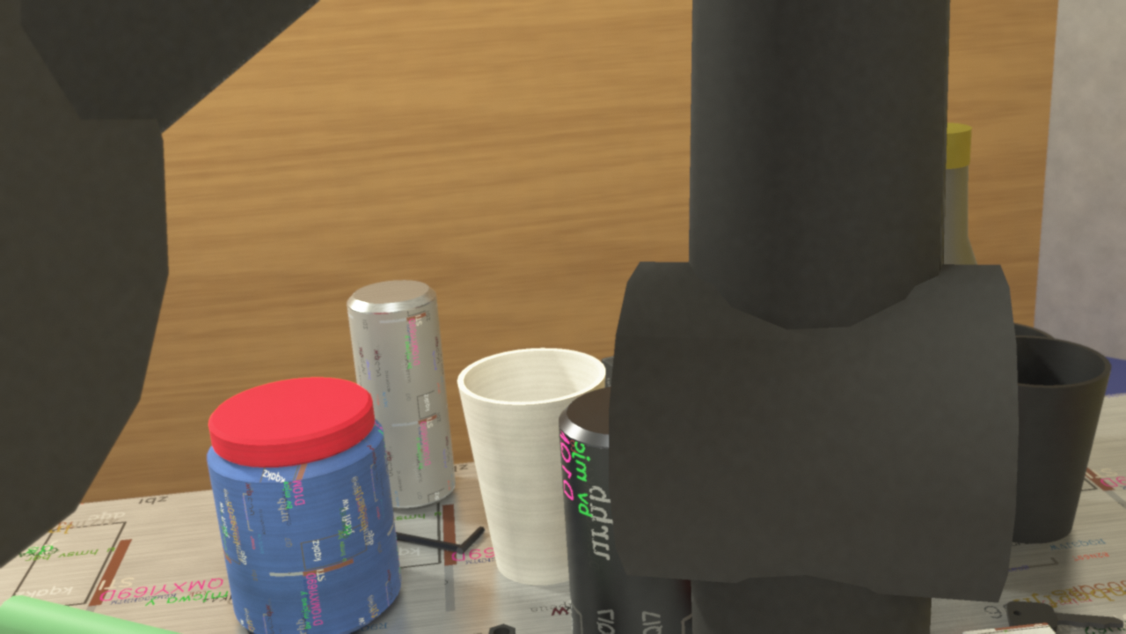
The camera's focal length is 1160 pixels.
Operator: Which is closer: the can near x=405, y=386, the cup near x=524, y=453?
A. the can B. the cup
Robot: B
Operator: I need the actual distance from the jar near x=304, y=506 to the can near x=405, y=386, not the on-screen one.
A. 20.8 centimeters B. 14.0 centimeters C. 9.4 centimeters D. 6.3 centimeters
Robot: B
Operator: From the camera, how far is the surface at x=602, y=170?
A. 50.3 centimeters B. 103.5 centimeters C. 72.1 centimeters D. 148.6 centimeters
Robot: B
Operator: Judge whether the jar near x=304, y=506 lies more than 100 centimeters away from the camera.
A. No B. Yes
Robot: A
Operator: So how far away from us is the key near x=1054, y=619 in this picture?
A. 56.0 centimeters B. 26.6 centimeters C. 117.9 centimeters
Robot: A
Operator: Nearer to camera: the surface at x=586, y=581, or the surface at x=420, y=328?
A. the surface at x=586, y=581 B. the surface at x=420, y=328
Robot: A
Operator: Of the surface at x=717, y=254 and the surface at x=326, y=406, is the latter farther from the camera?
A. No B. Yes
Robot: B
